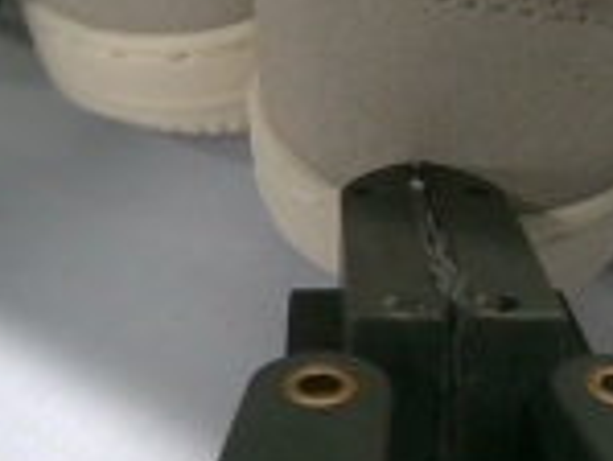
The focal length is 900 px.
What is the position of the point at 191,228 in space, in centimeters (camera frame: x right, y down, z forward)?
(-2.0, -0.1, 16.1)

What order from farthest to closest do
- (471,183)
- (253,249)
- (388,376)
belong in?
1. (253,249)
2. (471,183)
3. (388,376)

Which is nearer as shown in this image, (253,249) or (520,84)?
(520,84)

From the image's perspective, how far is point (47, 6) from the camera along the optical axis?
0.539ft

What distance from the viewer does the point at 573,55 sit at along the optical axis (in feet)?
0.296

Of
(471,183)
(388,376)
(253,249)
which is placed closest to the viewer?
(388,376)

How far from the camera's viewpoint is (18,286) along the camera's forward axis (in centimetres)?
16.1

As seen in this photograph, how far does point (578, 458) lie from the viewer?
0.064m

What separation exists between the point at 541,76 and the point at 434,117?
1.2 centimetres

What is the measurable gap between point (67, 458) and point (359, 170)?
0.232ft

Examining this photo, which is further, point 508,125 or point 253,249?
point 253,249

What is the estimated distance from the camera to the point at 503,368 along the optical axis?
7.4cm

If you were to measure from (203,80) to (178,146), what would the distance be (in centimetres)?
1.8

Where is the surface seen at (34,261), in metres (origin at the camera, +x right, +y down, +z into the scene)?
(-0.049, 0.005, 0.163)

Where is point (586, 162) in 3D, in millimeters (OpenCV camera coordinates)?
(32, -8, 101)

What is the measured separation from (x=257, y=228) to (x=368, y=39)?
2.83 inches

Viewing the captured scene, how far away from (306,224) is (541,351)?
1.79 inches

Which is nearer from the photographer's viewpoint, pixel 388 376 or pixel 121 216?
pixel 388 376

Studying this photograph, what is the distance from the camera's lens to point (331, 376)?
0.072 m

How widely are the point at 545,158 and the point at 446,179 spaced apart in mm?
12

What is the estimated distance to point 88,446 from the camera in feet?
0.462

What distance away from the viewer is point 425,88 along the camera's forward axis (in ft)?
0.308

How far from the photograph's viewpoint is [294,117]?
103mm
